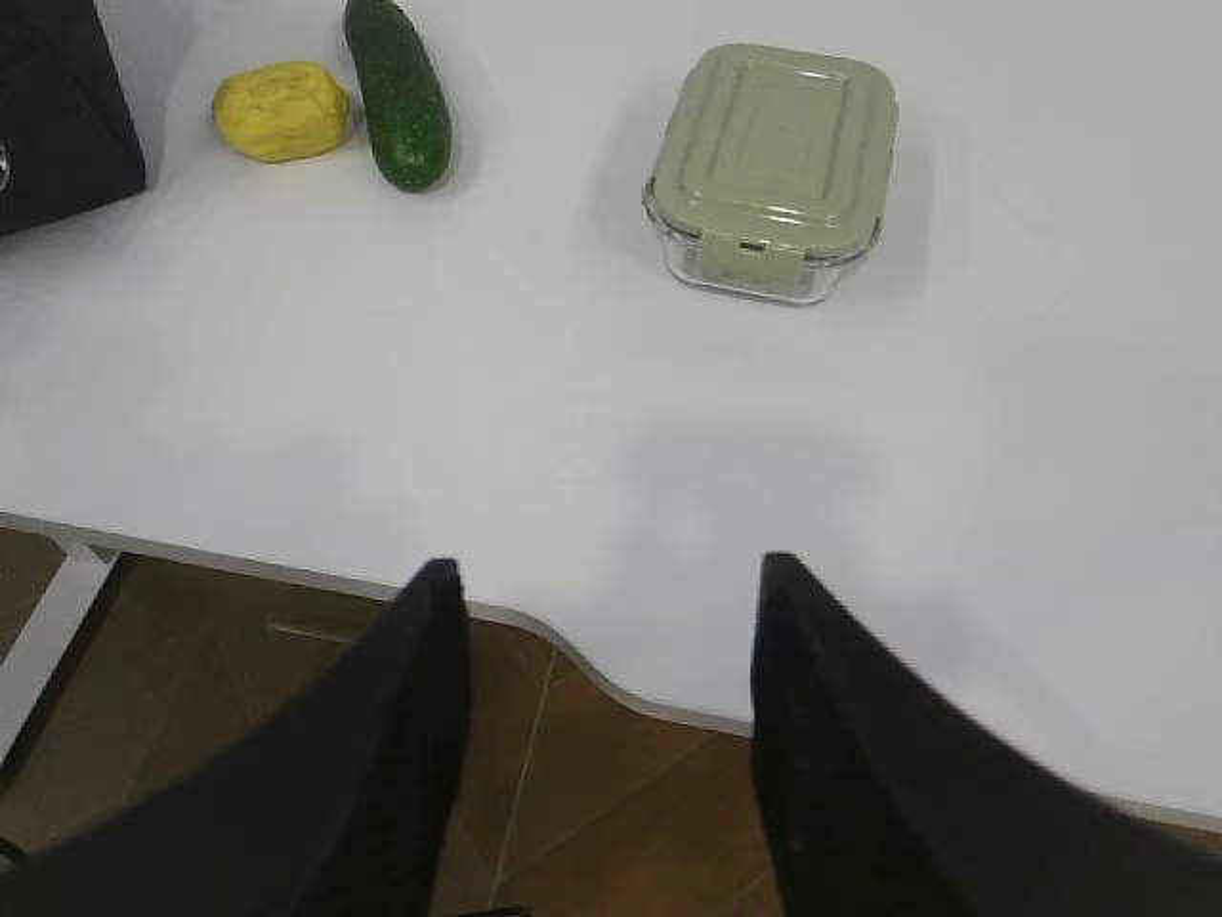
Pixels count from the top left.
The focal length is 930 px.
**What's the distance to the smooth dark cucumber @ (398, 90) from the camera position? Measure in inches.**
approximately 19.2 in

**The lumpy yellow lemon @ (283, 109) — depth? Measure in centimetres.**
approximately 48.3 cm

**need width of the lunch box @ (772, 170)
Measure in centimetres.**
approximately 10.4 cm

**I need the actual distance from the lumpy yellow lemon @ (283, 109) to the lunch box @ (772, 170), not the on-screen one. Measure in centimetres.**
approximately 25.3 cm

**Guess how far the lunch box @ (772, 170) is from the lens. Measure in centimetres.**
approximately 42.2 cm

